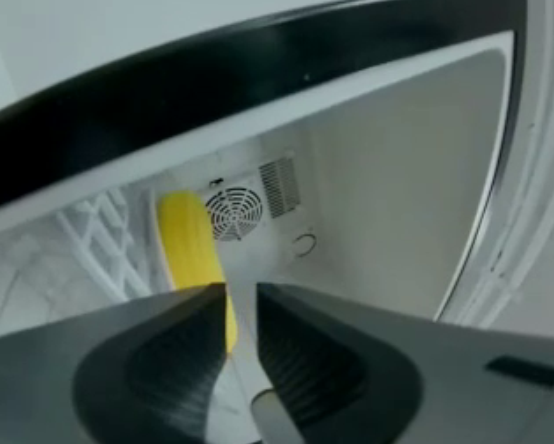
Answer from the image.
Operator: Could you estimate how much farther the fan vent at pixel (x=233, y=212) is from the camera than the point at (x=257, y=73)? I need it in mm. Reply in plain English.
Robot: About 270mm further away.
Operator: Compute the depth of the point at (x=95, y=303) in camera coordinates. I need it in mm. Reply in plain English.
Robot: That's 335mm.
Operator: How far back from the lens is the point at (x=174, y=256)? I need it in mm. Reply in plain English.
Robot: Close to 220mm.
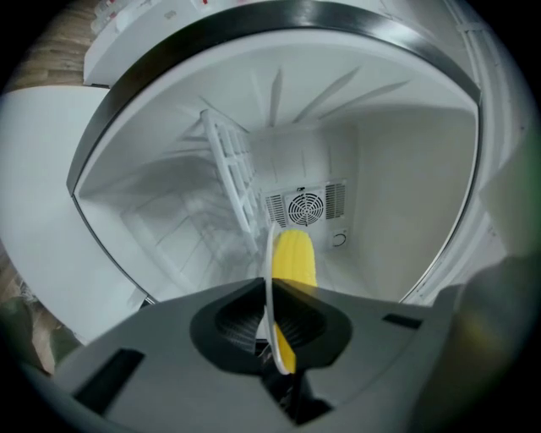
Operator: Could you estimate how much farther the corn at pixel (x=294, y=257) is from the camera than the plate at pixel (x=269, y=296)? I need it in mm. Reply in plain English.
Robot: About 40mm further away.
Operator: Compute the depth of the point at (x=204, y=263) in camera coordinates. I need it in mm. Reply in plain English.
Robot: That's 272mm.
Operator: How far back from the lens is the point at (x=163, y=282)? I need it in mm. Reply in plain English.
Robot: Close to 155mm.
